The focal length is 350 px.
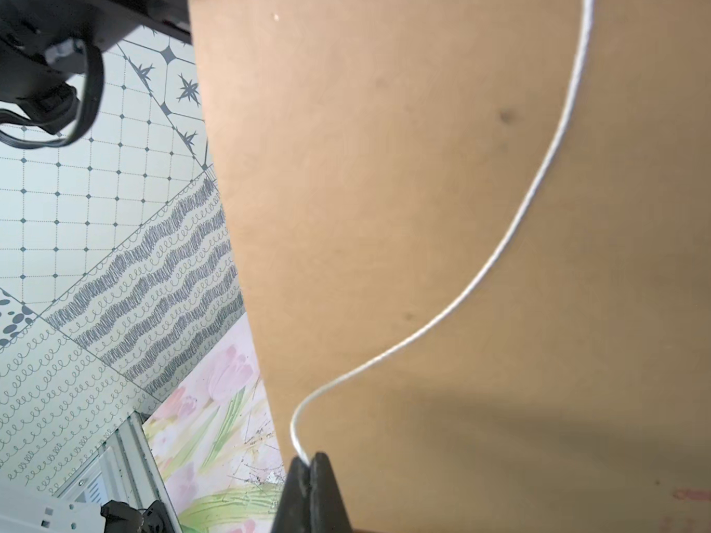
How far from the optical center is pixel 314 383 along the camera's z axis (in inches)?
5.46

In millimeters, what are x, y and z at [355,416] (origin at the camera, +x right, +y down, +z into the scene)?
(-1, 56, 140)

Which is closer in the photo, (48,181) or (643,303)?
(643,303)

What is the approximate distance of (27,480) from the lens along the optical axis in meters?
0.530

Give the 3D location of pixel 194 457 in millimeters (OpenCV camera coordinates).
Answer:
(-263, 290, 527)

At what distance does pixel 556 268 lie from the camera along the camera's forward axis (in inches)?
4.11

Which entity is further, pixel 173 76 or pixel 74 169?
pixel 173 76

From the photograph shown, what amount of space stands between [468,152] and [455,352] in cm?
5.9

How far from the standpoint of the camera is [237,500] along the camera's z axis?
18.12 inches

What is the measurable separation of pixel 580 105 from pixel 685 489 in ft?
0.364

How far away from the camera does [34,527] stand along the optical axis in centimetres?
27.4

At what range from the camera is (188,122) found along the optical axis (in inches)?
22.90

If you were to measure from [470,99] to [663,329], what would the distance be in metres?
0.076

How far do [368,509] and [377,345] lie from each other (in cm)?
8.2

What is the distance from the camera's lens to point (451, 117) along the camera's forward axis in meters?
0.096

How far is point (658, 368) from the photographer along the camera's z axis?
10.8 centimetres

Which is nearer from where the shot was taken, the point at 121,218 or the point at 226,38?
the point at 226,38
